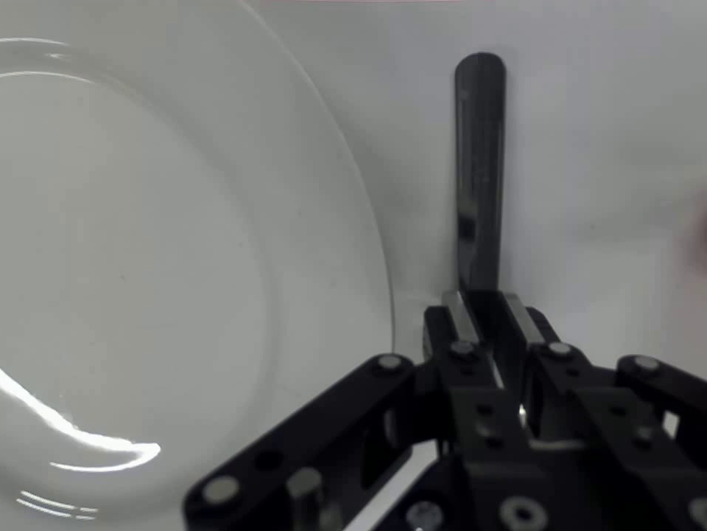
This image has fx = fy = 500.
- Which of the white plate at (139, 243) or the fork at (479, 169) is the shorter distance from the camera?
- The fork
- what depth is pixel (357, 116) at
A rough figure will do.
- Approx. 169 mm
- Pixel (389, 383) is how far from the camera? A rough figure will do.
- Approx. 112 mm
- please estimate depth for pixel (213, 431)
A rough figure will do.
- Approx. 198 mm
- What's the distance between the fork at (479, 169) and the white plate at (139, 243)? A rough figure will do.
- Approx. 124 mm
- Guess how far pixel (404, 180) is from the lens. A rough figure will do.
- Approx. 170 mm
- Please determine how far apart pixel (360, 327) and pixel (357, 116) are. A rough figure will do.
- Approx. 71 mm
